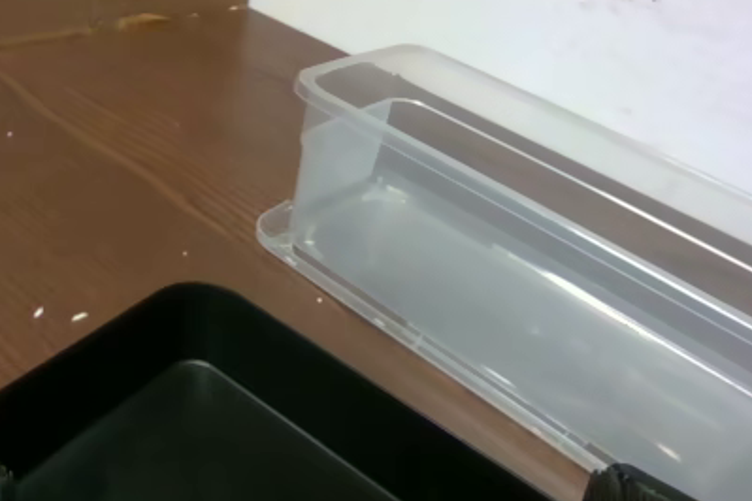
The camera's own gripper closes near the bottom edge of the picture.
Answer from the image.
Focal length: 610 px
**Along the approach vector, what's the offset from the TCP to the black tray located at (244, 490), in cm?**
10.7

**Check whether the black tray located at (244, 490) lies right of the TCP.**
No.

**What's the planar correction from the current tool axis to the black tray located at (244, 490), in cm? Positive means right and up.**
(-2.3, -10.6)

